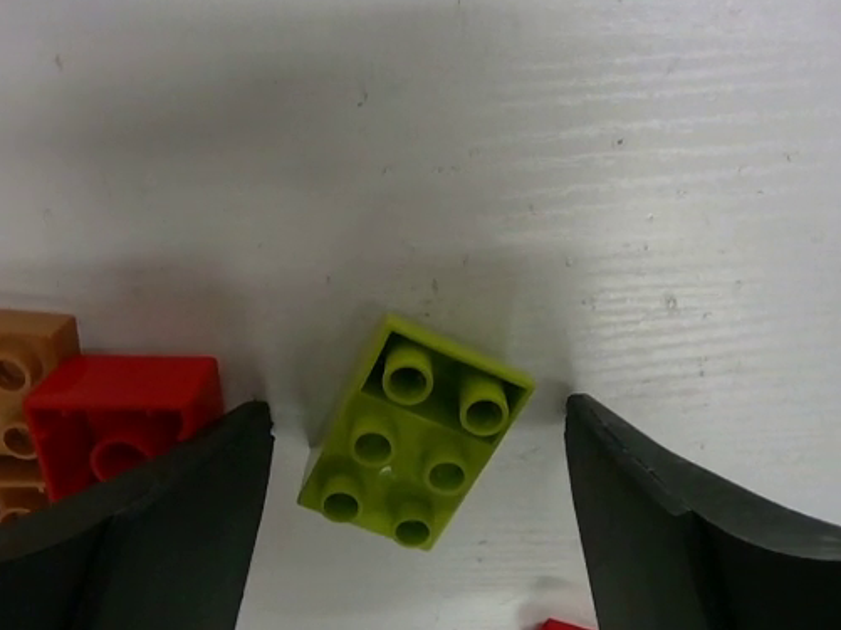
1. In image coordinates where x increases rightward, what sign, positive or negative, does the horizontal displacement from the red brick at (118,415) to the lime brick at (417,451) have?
positive
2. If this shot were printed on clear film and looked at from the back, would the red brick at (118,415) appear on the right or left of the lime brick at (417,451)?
right
